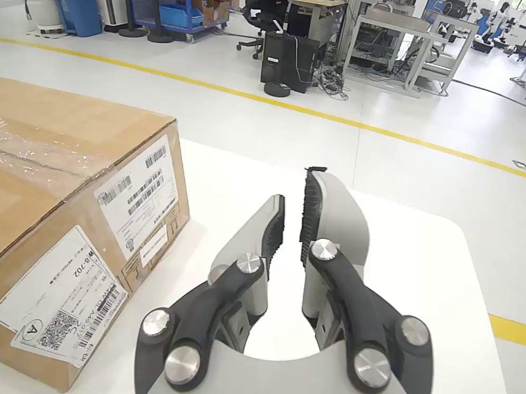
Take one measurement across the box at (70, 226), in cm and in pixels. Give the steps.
True span ≈ 30.9 cm
Edge pixels: (70, 93), (70, 386)
Apparent span = 386 - 93 = 293 px
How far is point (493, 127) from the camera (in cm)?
235.8
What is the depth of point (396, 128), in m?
2.042
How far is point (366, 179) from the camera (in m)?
1.521
